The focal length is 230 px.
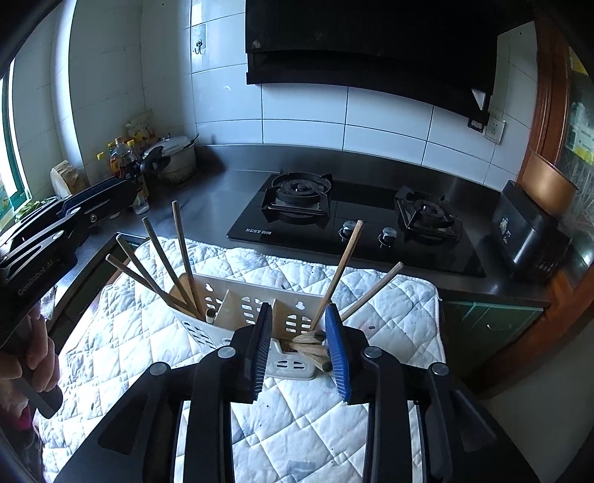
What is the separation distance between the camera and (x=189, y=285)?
277mm

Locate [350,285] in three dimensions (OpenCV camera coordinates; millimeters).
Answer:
(108, 65, 444)

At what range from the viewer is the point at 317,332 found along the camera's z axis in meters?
0.252

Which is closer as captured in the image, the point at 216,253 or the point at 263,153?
the point at 216,253

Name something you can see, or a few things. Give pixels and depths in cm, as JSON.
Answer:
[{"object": "white utensil caddy", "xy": [237, 315], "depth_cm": 29.5}, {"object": "quilted mat", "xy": [297, 419], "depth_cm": 26.2}]

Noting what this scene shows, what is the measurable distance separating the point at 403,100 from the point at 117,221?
3.781ft

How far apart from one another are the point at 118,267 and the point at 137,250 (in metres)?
0.411

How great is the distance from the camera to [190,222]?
25.62 inches

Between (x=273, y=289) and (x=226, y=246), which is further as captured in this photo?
(x=226, y=246)

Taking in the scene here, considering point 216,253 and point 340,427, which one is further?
point 216,253

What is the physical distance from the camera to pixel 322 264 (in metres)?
0.494

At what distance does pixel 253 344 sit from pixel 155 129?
1263 mm

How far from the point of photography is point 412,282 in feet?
1.457

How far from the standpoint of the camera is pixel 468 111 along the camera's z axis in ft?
1.687

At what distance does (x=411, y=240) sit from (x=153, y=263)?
69.1 centimetres

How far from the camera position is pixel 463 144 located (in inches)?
25.60

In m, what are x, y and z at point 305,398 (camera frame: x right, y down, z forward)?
(0.014, 0.212, 0.287)

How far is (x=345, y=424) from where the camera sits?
25.3 centimetres
